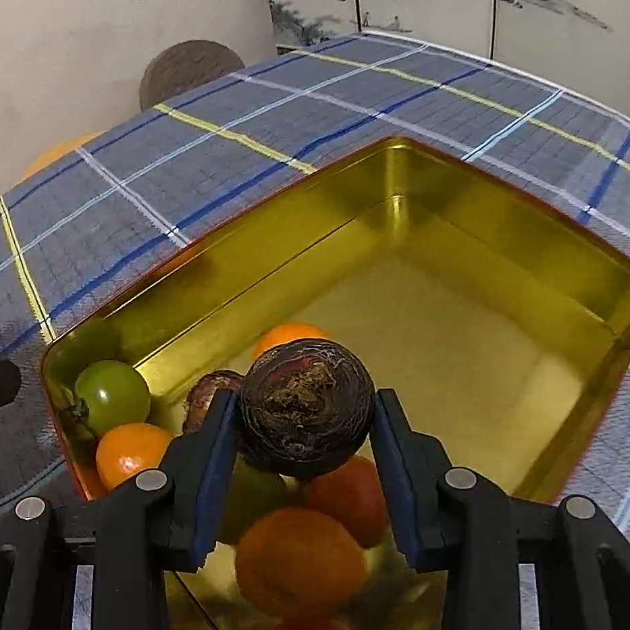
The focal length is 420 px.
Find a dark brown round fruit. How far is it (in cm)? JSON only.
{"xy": [306, 415], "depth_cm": 10.3}
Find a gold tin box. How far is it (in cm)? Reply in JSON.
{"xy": [543, 233], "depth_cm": 19.0}
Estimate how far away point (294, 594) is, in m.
0.095
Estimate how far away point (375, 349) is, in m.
0.196
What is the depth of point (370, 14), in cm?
110.7
